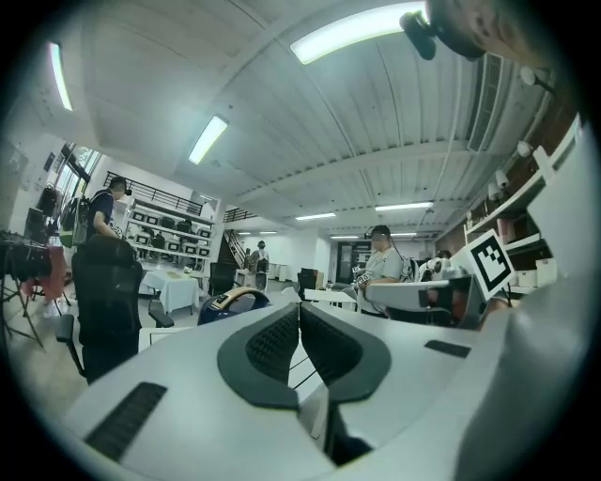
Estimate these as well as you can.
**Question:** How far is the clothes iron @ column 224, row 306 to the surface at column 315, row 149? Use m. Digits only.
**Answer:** 2.26

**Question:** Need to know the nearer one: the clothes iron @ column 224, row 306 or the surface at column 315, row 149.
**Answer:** clothes iron @ column 224, row 306

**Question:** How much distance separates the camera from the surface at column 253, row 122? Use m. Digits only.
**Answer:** 1.51

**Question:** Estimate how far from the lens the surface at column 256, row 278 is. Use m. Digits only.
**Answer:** 3.44

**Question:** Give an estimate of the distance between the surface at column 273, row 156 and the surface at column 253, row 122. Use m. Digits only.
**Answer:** 0.71

